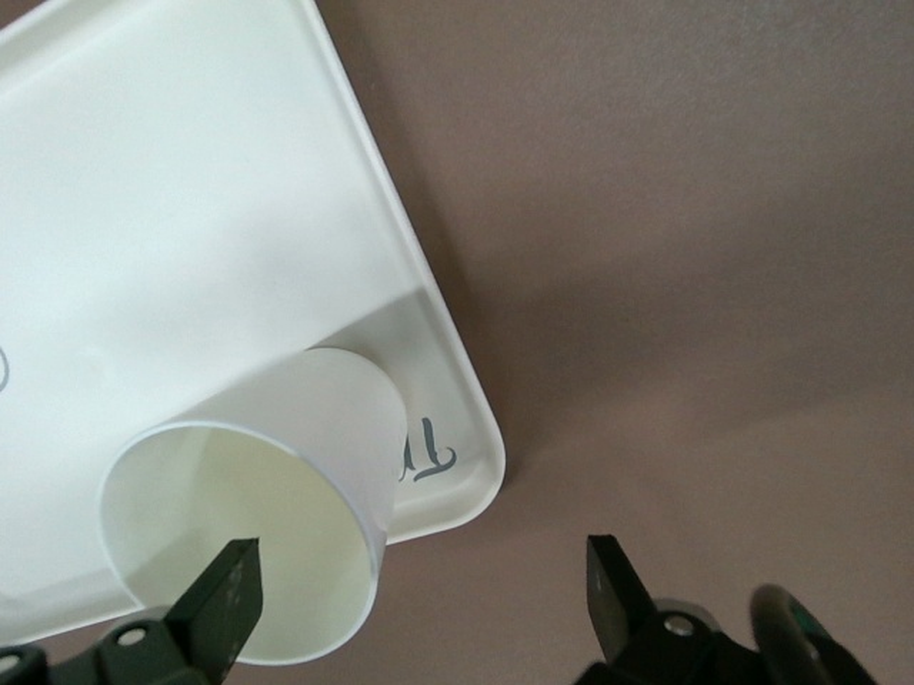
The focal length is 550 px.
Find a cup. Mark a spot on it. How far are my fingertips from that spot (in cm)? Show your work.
Where the fingertips would meet: pixel (423, 545), depth ≈ 16.4 cm
Cup: pixel (173, 498), depth ≈ 16.2 cm
Forward = object depth − fingertip depth = 16.2 − 16.4 = -0.2 cm
Right of the fingertips ≈ -7.4 cm
Down from the fingertips ≈ -1.4 cm
Total distance = √(forward² + right² + down²) = √((-0.2)² + (-7.4)² + (-1.4)²) = 7.5 cm
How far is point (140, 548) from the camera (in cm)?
15.1
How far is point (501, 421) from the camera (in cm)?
21.4
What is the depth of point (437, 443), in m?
0.216
